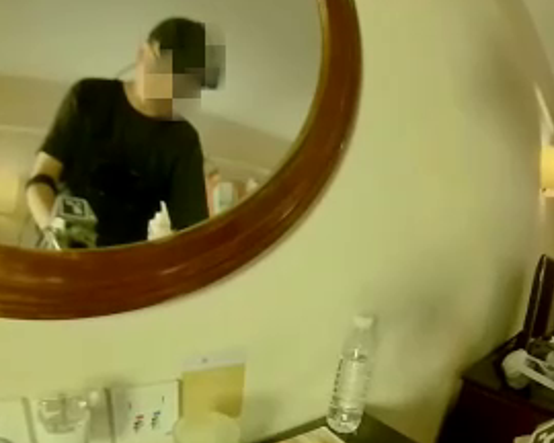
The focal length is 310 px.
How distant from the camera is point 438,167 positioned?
76.3cm

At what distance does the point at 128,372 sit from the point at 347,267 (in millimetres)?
401

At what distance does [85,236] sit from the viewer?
11.60 inches

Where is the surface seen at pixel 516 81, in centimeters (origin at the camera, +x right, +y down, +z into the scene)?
(113.3, -73.7, 130.8)

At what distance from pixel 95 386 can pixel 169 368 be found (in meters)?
0.096

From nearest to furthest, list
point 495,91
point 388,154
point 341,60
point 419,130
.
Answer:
point 341,60, point 388,154, point 419,130, point 495,91

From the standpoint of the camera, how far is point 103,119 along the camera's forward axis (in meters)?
0.316

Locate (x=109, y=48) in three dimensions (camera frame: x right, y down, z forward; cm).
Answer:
(-18.2, -20.4, 32.0)

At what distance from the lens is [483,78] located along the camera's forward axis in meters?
0.990

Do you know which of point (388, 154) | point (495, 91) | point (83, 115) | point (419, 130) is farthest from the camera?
point (495, 91)

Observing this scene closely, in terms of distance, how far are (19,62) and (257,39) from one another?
29.7cm

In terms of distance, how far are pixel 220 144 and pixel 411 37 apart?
58.2 cm

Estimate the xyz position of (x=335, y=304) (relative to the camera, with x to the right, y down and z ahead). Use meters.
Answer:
(0.106, 0.146, 0.538)

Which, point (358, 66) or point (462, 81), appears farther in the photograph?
point (462, 81)

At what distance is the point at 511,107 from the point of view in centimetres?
123.6

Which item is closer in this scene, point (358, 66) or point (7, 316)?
point (7, 316)

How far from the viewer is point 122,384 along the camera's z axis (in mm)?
317

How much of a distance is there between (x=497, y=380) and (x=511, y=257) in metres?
0.642

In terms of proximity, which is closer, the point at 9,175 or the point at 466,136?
the point at 9,175

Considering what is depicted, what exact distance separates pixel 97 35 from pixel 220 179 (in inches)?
8.72

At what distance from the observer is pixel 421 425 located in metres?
0.847

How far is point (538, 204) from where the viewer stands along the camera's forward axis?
1717 millimetres

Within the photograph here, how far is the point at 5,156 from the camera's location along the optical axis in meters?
0.258
